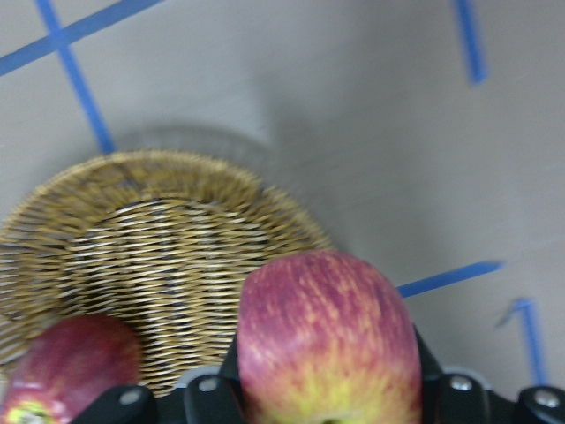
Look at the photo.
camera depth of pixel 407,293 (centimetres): 31.1
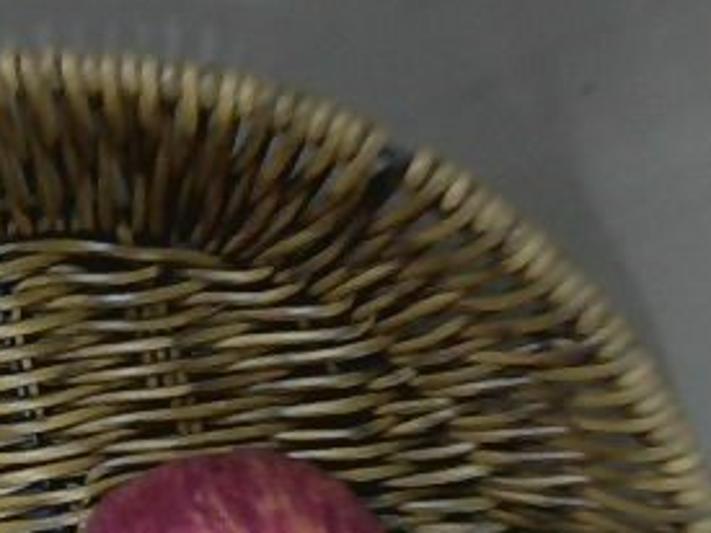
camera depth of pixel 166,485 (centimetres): 23.1
